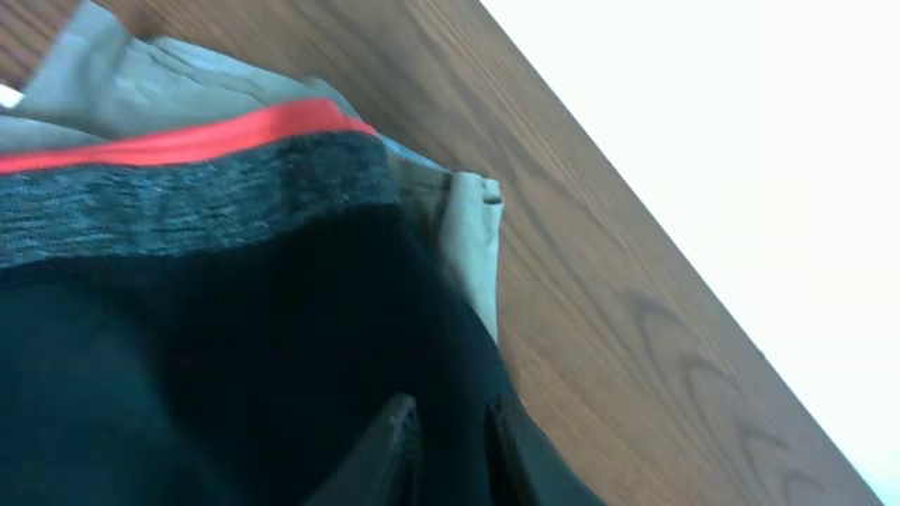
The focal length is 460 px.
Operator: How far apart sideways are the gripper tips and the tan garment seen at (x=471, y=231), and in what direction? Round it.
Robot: right by 1 centimeter
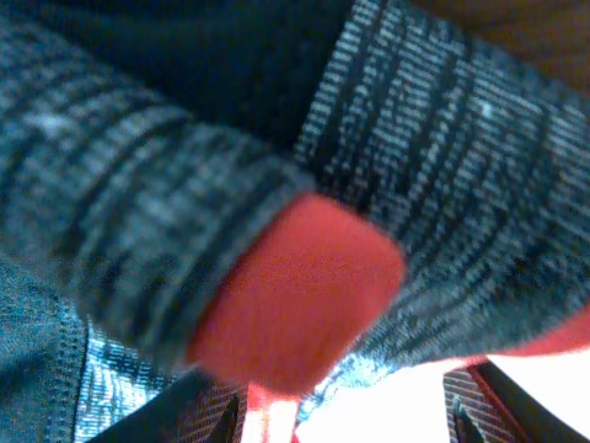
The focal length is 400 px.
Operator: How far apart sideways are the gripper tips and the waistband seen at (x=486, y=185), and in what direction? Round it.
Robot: right by 2 centimeters
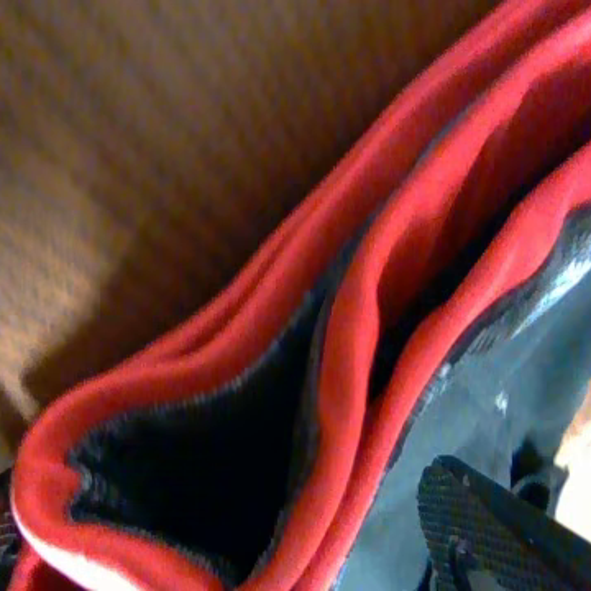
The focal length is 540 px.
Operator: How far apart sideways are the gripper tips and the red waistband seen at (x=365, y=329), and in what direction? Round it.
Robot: right by 2 centimeters
